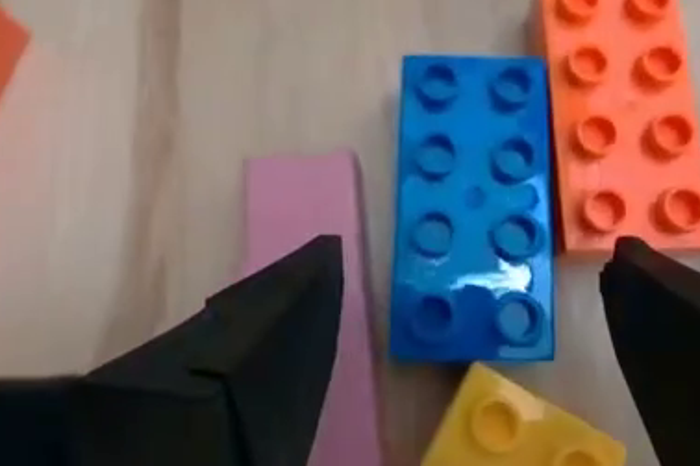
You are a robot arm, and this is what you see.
### Scanning the image right to left, which of the pink bar or the blue block at (471, 265) would the arm reach last?
the pink bar

### If we keep only the pixel columns to the left of the pink bar's center, is the blue block at (471, 265)'s center kept?
no

